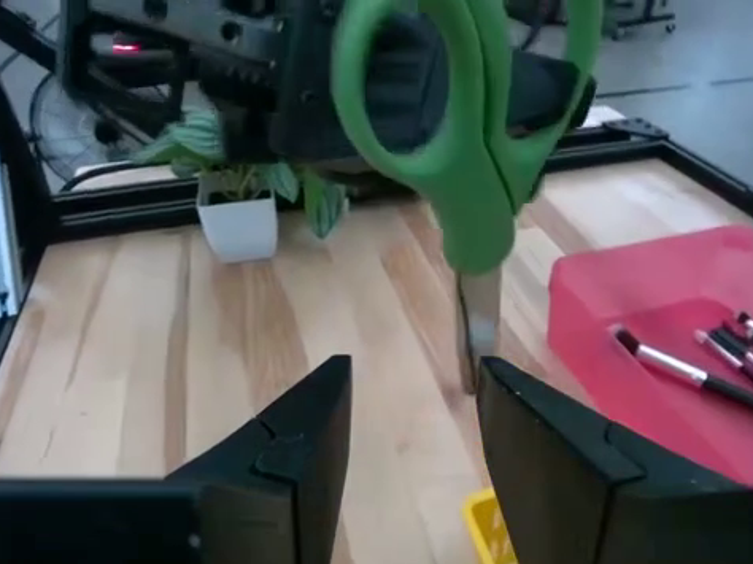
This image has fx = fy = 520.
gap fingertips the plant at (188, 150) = 37.1 centimetres
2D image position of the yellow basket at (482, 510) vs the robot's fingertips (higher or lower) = lower
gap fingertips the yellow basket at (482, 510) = 17.2 centimetres
